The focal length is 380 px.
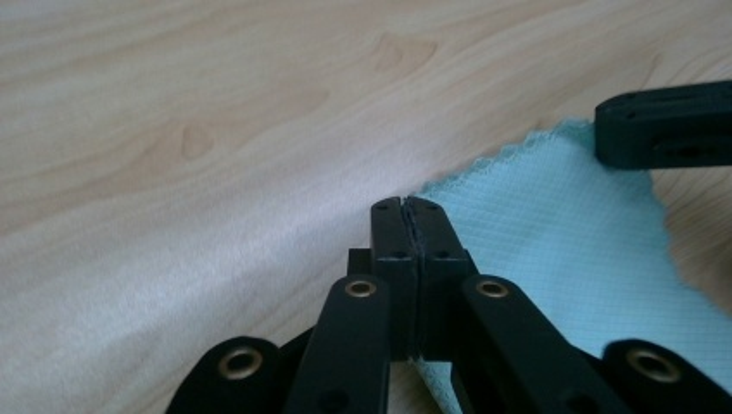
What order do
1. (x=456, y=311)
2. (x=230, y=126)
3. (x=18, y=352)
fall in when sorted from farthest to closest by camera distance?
(x=230, y=126), (x=18, y=352), (x=456, y=311)

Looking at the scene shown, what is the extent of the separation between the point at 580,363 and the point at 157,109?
0.16m

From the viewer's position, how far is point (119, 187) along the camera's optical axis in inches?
5.08

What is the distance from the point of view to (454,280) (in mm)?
79

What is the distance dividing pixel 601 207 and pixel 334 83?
0.406 feet

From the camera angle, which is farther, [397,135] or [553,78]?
[553,78]

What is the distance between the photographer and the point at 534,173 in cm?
14.1

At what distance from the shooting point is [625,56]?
0.718 ft

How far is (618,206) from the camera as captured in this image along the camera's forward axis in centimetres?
15.5

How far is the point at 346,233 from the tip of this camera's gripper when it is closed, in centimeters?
3.0

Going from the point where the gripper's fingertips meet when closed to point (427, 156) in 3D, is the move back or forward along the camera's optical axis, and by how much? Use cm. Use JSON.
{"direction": "forward", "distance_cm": 4.6}

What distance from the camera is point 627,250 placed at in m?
0.15

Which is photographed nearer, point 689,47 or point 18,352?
point 18,352

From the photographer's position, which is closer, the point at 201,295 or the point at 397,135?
the point at 201,295

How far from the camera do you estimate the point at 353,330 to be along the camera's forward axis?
0.202 ft

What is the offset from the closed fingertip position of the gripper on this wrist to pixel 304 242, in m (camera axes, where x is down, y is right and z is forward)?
(0.005, -0.031, 0.020)

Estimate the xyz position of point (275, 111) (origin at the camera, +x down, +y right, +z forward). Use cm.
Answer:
(-4.0, -3.8, 15.5)

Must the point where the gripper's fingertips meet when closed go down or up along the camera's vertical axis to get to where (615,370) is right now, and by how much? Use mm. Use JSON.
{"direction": "down", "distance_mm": 17}

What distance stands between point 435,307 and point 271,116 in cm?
10.9

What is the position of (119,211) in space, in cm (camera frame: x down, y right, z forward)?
(0.1, -8.3, 12.6)

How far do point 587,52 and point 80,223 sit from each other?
25.7 centimetres

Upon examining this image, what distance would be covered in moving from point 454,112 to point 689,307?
4.78 inches

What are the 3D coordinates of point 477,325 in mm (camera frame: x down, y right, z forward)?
(20, 19, 65)

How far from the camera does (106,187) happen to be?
12.8 cm

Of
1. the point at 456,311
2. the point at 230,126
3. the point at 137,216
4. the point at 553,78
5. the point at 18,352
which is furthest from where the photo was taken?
the point at 553,78

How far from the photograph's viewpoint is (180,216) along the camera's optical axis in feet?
0.42

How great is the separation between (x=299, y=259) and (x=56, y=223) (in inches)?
3.10
